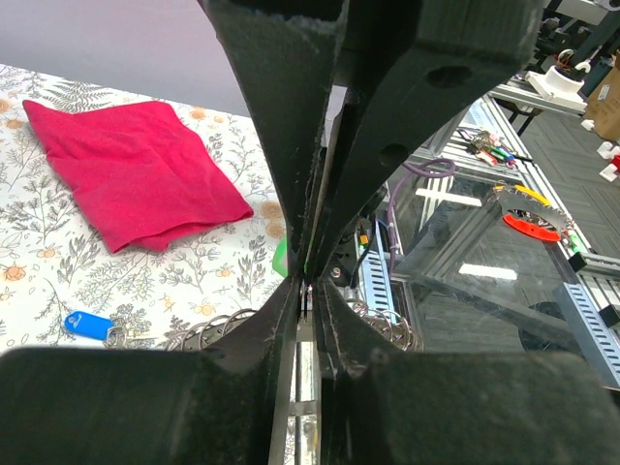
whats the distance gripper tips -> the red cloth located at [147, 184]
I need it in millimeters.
430 mm in a straight line.

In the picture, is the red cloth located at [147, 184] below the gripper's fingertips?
No.

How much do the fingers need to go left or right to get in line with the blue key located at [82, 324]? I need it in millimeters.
Probably 233 mm left.

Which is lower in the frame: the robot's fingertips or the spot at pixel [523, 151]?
In the frame, the robot's fingertips appear lower than the spot at pixel [523, 151].

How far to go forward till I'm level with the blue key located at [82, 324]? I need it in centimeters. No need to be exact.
Roughly 10 cm ahead of the tips.

